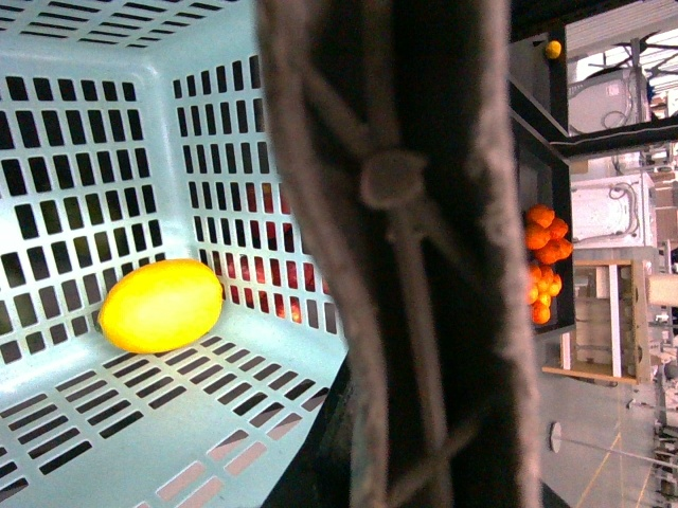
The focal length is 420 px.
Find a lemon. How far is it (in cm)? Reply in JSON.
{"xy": [161, 306], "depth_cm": 30.5}
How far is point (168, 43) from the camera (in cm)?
28.1
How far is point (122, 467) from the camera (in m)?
0.228
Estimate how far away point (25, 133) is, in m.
0.255
